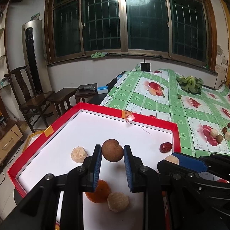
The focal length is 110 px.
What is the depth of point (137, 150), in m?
0.20
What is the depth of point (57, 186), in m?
0.06
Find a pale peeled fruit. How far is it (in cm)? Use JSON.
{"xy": [117, 201], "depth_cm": 10.0}
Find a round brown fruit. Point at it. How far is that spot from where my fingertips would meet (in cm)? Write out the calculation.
Where the fingertips would meet: at (112, 148), depth ≈ 13.1 cm
Round brown fruit: at (112, 152), depth ≈ 10.8 cm
Forward = object depth − fingertip depth = 10.8 − 13.1 = -2.3 cm
Right of the fingertips ≈ 0.0 cm
Down from the fingertips ≈ -0.1 cm
Total distance = √(forward² + right² + down²) = √((-2.3)² + 0.0² + (-0.1)²) = 2.3 cm
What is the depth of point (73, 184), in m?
0.06
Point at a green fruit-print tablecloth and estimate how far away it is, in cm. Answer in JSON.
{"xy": [167, 99], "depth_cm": 38.5}
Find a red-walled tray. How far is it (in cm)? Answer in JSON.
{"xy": [156, 120], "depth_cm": 23.6}
